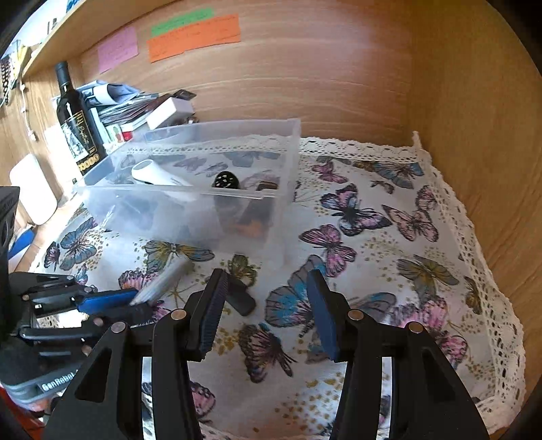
Prompt: Tell me how far into the scene the point @ (240,298) sits, measured from the camera. Report lengths in centimetres. Digits only.
Response: 15.4

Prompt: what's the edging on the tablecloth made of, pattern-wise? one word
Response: Lace

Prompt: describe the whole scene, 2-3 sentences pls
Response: A table with a light printed cloth stands against curved wooden panels, with coloured paper notes stuck up at the top left. A clear plastic bin holding a few items sits toward the back, with a dark bottle and a pile of papers or fabric behind it. Black gripper fingers reach in from the bottom, another black mechanical device is at the left, and a small dark object lies on the cloth.

Prompt: checking depth order, the spot at pixel (200,386) or the butterfly cloth @ (389,237) nearer the camera?
Response: spot at pixel (200,386)

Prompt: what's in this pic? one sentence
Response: A black robot gripper over a table with a patterned cloth, where a clear bin, a dark bottle and a few small items sit against a wooden backdrop.

Prompt: how far apart the butterfly cloth @ (389,237) and the point @ (240,298)
Report lengths in centimetres. Digits only.
Response: 15.3

Prompt: please estimate depth for the spot at pixel (312,266)
Report lengths in centimetres. Digits only.
Response: 17.2

